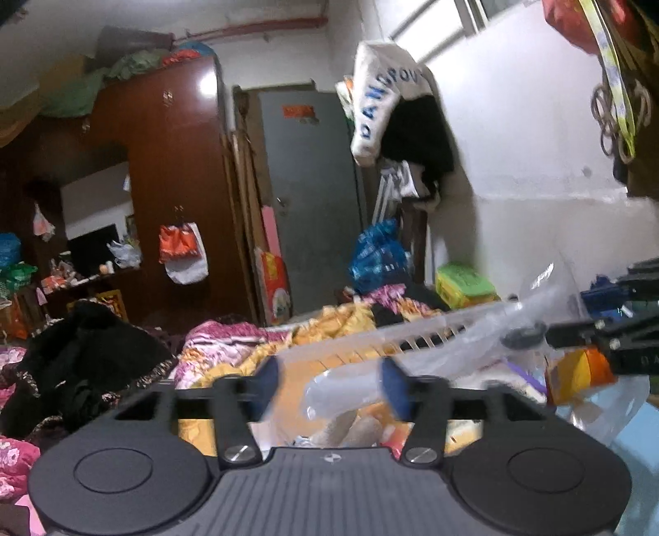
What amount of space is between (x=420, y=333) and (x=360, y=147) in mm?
1001

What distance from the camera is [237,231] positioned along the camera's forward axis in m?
2.20

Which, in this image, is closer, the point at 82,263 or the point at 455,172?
the point at 455,172

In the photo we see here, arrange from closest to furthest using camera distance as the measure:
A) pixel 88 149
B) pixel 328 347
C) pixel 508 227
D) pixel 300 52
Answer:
1. pixel 328 347
2. pixel 508 227
3. pixel 88 149
4. pixel 300 52

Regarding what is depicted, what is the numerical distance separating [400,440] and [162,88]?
255.7 cm

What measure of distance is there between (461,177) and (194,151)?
177.2 cm

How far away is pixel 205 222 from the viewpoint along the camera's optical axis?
2050mm

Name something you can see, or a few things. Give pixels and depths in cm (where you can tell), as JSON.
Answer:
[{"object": "brown wardrobe", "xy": [178, 165], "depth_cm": 188.7}, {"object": "crumpled clear plastic bag", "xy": [341, 396]}, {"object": "white slotted basket", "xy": [412, 336], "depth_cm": 26.6}, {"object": "grey door", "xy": [309, 198], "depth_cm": 246.4}]

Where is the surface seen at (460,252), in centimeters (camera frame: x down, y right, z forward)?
(-18.3, 59.0, 129.7)

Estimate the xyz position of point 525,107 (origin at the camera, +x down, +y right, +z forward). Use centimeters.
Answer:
(-59.8, 63.2, 70.5)

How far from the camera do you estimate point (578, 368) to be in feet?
0.55

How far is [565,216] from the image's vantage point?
691 millimetres

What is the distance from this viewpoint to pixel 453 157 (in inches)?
45.98

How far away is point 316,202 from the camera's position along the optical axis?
2.49 m

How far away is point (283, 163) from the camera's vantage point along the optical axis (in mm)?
2325

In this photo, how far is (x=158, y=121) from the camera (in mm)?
1745

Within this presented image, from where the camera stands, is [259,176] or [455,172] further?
[259,176]

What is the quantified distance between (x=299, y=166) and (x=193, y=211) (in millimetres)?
931
